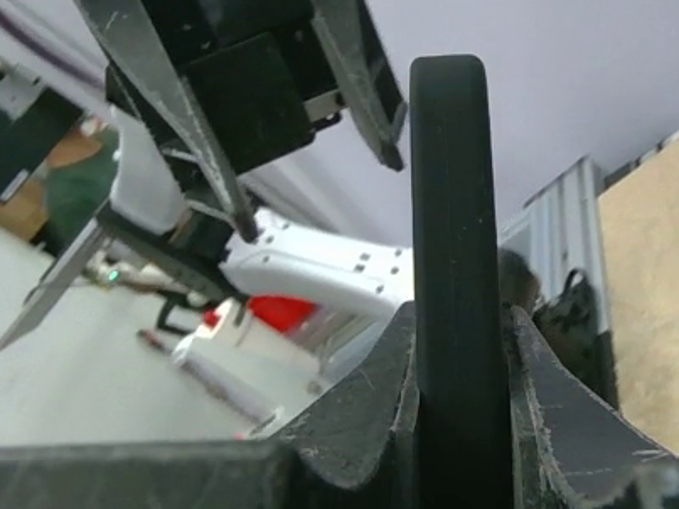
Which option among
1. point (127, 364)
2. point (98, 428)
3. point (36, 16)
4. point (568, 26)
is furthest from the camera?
point (127, 364)

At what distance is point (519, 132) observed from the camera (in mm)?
788

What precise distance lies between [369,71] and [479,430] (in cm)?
18.4

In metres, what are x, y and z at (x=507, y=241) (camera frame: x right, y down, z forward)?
(0.196, -0.015, 0.832)

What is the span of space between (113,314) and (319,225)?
89.79 inches

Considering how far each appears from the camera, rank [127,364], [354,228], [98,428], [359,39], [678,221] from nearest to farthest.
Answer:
[359,39] → [678,221] → [354,228] → [98,428] → [127,364]

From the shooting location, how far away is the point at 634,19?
672mm

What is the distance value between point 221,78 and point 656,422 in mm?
382

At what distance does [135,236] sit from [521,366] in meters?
0.553

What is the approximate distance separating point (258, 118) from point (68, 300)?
2869 millimetres

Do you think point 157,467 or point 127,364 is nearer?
point 157,467

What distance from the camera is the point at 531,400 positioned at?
0.310 feet

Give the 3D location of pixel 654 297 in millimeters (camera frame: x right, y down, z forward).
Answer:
(259, 36, 569)

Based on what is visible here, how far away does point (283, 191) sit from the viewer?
0.941m

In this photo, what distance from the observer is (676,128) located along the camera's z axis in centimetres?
73.2

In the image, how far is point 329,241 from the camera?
1.995 feet

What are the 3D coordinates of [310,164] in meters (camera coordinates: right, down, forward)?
(-0.031, -0.110, 0.910)

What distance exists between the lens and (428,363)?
10.3 cm

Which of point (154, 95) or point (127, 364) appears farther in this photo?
point (127, 364)

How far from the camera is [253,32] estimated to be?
0.296 m

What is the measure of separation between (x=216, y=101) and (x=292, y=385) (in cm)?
68.9

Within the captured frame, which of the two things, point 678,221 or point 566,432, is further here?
point 678,221

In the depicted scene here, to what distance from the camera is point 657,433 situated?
48.7 cm
